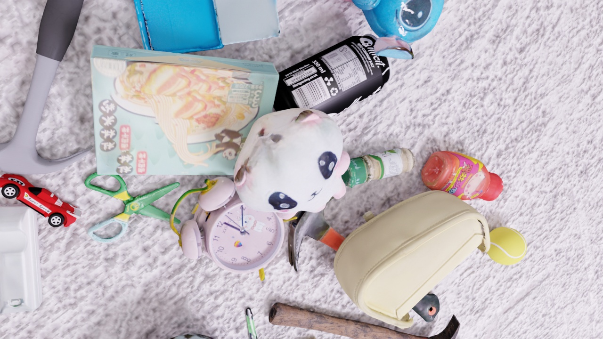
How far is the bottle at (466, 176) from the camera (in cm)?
68.8
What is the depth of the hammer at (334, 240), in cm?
68.3
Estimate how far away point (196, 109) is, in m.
0.478
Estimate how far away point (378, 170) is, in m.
0.612
